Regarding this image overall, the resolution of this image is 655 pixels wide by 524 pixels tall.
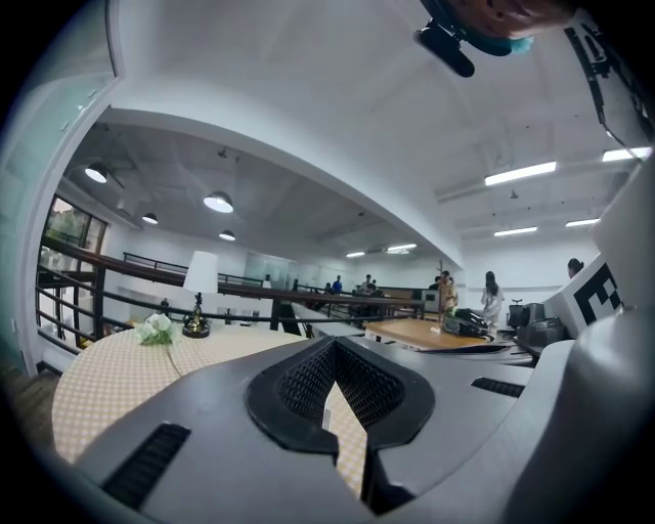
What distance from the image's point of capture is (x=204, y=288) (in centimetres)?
52.6

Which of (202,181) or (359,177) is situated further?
(202,181)

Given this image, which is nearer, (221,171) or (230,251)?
(221,171)

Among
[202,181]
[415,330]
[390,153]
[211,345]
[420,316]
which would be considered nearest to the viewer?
[211,345]

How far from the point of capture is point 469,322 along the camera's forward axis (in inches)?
38.04

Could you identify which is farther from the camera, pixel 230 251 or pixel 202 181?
pixel 230 251

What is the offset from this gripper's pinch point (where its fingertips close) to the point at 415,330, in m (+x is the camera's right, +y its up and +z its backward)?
(0.731, -0.548, -1.095)

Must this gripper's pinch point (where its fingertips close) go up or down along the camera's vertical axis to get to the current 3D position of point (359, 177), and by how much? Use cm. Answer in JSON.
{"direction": "up", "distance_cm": 100.5}

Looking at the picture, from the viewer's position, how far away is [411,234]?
2449 millimetres

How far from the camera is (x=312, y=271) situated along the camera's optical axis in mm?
5910

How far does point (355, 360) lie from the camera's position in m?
0.082

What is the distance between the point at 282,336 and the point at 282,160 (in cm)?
137.9

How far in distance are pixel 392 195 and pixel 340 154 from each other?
932 millimetres

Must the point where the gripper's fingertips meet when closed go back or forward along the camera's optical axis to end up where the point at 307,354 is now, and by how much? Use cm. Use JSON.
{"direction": "back", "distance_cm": 3.2}

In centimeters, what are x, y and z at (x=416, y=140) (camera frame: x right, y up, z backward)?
(141.4, 201.4, -200.2)

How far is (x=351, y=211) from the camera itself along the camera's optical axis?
13.731 ft

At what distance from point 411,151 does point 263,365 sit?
328.6 centimetres

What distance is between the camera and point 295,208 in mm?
4370

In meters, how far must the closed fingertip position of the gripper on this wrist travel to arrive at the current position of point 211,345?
0.659

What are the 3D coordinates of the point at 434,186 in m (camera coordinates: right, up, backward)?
(2.315, 1.679, -2.901)

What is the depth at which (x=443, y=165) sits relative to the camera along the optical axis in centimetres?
229.9

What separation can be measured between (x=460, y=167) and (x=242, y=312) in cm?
696.0

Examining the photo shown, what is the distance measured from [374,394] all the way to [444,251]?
4.011 metres

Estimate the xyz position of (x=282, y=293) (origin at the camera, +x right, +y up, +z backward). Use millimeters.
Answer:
(-349, -231, -1098)

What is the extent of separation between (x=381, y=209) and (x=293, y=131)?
4.292 feet

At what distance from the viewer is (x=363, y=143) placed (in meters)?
1.773

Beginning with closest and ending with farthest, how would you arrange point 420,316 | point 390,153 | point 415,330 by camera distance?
point 415,330 < point 390,153 < point 420,316
